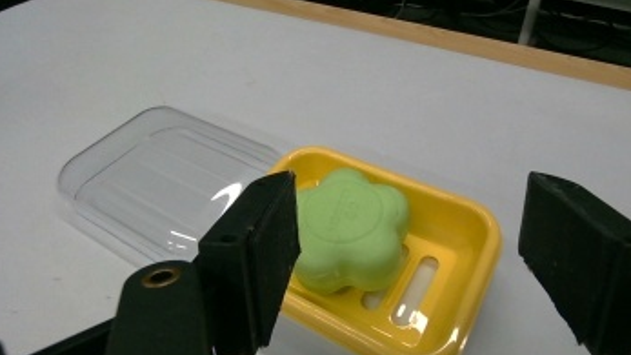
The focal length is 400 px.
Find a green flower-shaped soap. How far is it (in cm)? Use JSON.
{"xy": [353, 210], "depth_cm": 18.8}
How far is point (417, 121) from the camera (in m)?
0.305
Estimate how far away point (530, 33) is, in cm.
148.8
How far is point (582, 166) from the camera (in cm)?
26.8
